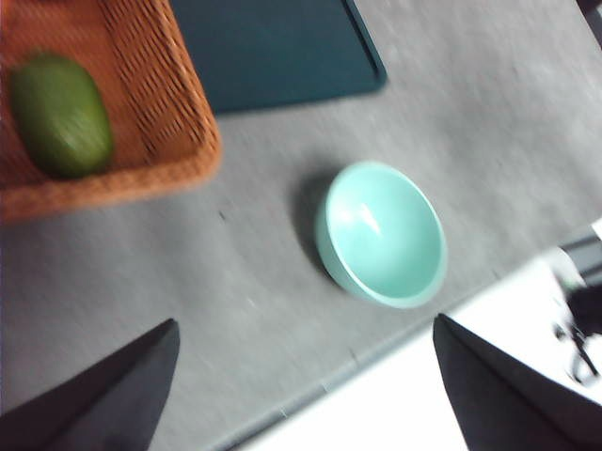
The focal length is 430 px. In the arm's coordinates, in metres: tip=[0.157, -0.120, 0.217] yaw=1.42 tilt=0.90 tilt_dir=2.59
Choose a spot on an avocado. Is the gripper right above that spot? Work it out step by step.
Avocado: pixel (61, 115)
Where the gripper would land: (177, 387)
Offset right in the picture: about -0.097 m
Offset up in the picture: about 0.138 m
Picture right, in the arm's axes = (cos(yaw), sin(yaw)) = (cos(1.42), sin(1.42)) = (0.150, 0.989)
Picture up, in the arm's axes = (-sin(yaw), cos(yaw)) = (-0.989, 0.150)
Move = offset right * picture right + offset up * picture up = -0.097 * (0.150, 0.989) + 0.138 * (-0.989, 0.150) = (-0.151, -0.075) m
New position = tip + move = (0.157, -0.120) + (-0.151, -0.075) = (0.006, -0.195) m
Distance to move = sqrt((-0.151)^2 + (-0.075)^2) = 0.169 m
Lined up (within 0.02 m)? 0.169 >= 0.02, so no
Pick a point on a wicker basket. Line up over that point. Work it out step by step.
Wicker basket: pixel (165, 104)
Where the gripper would land: (177, 387)
Offset right in the picture: about -0.042 m
Offset up in the picture: about 0.184 m
Picture right, in the arm's axes = (cos(yaw), sin(yaw)) = (cos(1.42), sin(1.42)) = (0.150, 0.989)
Picture up, in the arm's axes = (-sin(yaw), cos(yaw)) = (-0.989, 0.150)
Move = offset right * picture right + offset up * picture up = -0.042 * (0.150, 0.989) + 0.184 * (-0.989, 0.150) = (-0.188, -0.014) m
New position = tip + move = (0.157, -0.120) + (-0.188, -0.014) = (-0.031, -0.134) m
Distance to move = sqrt((-0.188)^2 + (-0.014)^2) = 0.189 m
Lined up before the move (within 0.02 m)? 0.189 >= 0.02, so no
